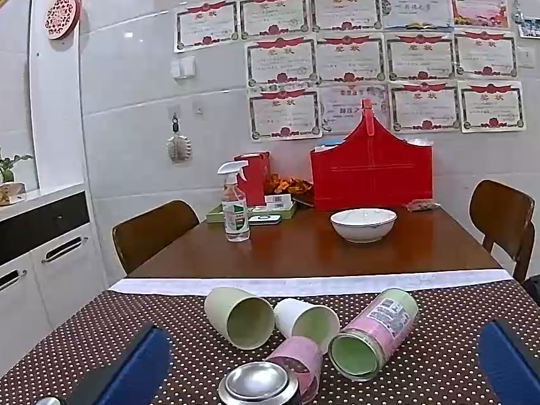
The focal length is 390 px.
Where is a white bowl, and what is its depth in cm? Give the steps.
Position in the image: (363, 224)
Opposite edges: (333, 227), (393, 224)
Size in pixels = √((393 - 333)² + (227 - 224)²) = 60 px
Actual size ≈ 15.3 cm
Distance = focal length × actual size / size in pixels = 390 × 15.3 / 60 = 99.5 cm
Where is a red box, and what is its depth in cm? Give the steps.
Position in the image: (372, 174)
Opposite edges: (310, 157), (432, 152)
Size in pixels = √((432 - 310)² + (157 - 152)²) = 122 px
Actual size ≈ 42.1 cm
Distance = focal length × actual size / size in pixels = 390 × 42.1 / 122 = 134.6 cm
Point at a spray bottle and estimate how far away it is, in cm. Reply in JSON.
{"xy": [234, 211], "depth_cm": 104.8}
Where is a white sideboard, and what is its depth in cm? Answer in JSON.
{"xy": [2, 249], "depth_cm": 105.3}
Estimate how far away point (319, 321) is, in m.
0.511
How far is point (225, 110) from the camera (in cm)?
149.4
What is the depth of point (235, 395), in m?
0.269
